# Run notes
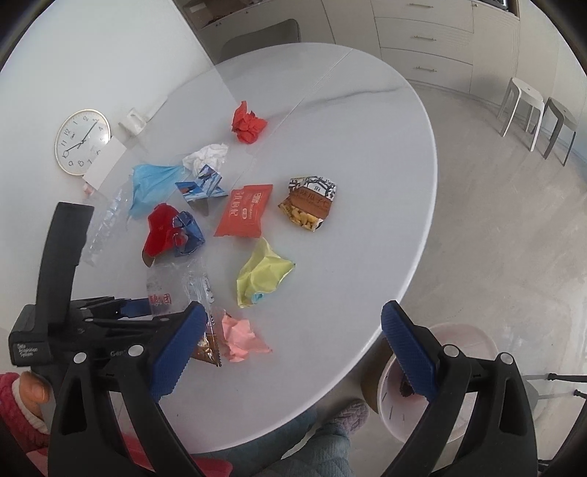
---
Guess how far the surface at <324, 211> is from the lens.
The surface at <324, 211> lies at roughly 22.0 centimeters from the camera.
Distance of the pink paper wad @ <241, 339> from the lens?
Along the camera's viewing axis, the pink paper wad @ <241, 339> is 18.1 centimeters out.
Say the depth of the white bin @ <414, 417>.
The camera's distance to the white bin @ <414, 417> comes out to 33.3 centimeters.
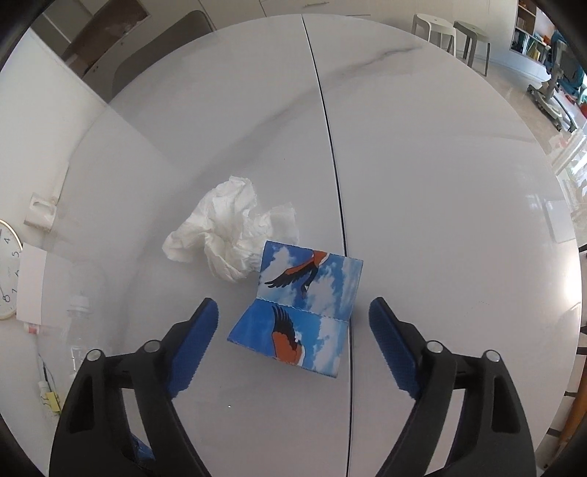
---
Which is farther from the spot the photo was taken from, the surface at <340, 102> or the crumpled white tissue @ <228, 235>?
Seen from the camera, of the surface at <340, 102> and the crumpled white tissue @ <228, 235> the further one is the surface at <340, 102>.
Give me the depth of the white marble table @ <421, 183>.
The estimated depth of the white marble table @ <421, 183> from the camera is 13.1 centimeters.
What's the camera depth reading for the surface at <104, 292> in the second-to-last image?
Seen from the camera, the surface at <104, 292> in the second-to-last image lies at a depth of 30.9 centimeters.
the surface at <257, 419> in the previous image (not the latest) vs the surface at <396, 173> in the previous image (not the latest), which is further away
Ranking the surface at <257, 419> in the previous image (not the latest) and the surface at <396, 173> in the previous image (not the latest) by depth, the farther comes out as the surface at <396, 173> in the previous image (not the latest).
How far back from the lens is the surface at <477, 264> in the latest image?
The estimated depth of the surface at <477, 264> in the latest image from the camera is 10.6 centimeters.
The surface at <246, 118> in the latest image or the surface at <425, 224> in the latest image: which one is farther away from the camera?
Of the surface at <246, 118> in the latest image and the surface at <425, 224> in the latest image, the one sitting further away is the surface at <246, 118> in the latest image.
